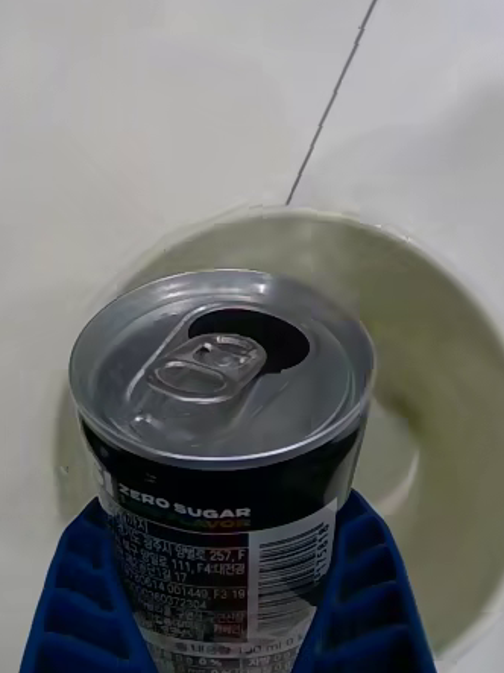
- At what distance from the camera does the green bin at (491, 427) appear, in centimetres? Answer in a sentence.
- The camera is separated from the green bin at (491, 427) by 27.2 cm.
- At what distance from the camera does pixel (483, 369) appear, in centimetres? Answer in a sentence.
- The camera is separated from pixel (483, 369) by 26.4 cm.
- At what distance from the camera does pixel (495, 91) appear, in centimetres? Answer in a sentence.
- The camera is separated from pixel (495, 91) by 49.7 cm.
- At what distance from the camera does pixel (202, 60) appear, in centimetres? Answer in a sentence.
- The camera is separated from pixel (202, 60) by 55.1 cm.
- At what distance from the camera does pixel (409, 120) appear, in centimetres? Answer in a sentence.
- The camera is separated from pixel (409, 120) by 50.5 cm.
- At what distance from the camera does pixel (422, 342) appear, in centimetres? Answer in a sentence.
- The camera is separated from pixel (422, 342) by 30.9 cm.
